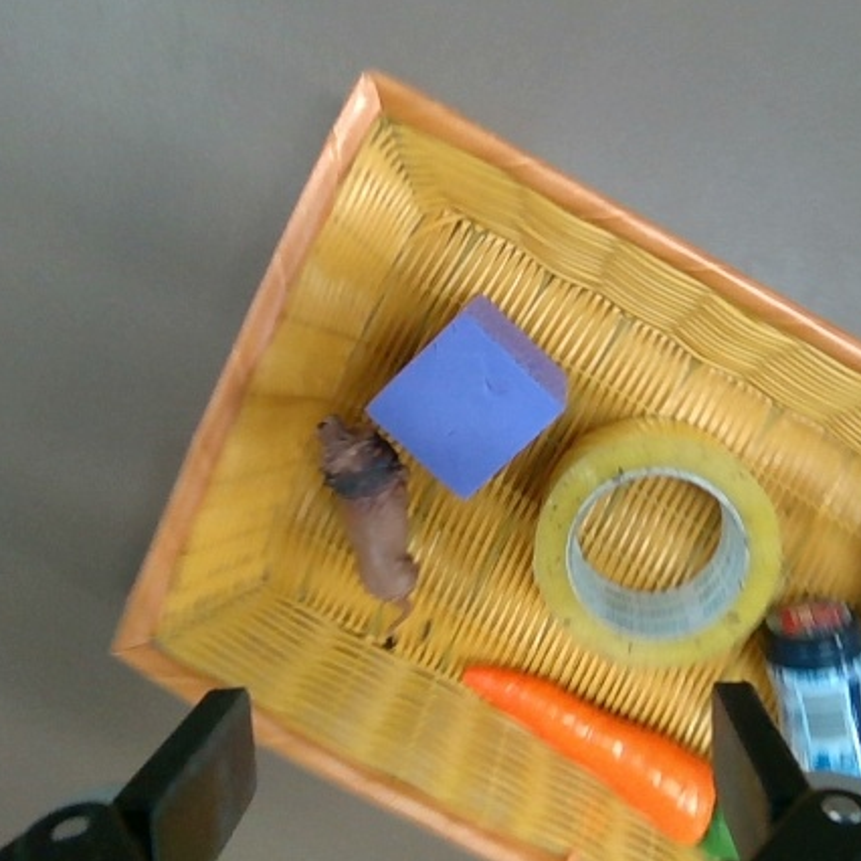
is it lined up with the tape near (661, 540) within 5 centimetres or not
[A] No
[B] Yes
A
My fingers vs the carrot near (595, 748): how far apart, left to right?
[A] 4.3 centimetres to the left
[B] 4.3 centimetres to the right
B
If I want the jaws centered on the carrot near (595, 748) vertically in the wrist view, how far up or down do I go?
[A] 13.7 centimetres down
[B] 13.7 centimetres up
A
In gripper-forward terms, how far away is the carrot near (595, 748) from the tips?
[A] 4.9 centimetres
[B] 10.3 centimetres
[C] 21.7 centimetres
[D] 2.3 centimetres
C
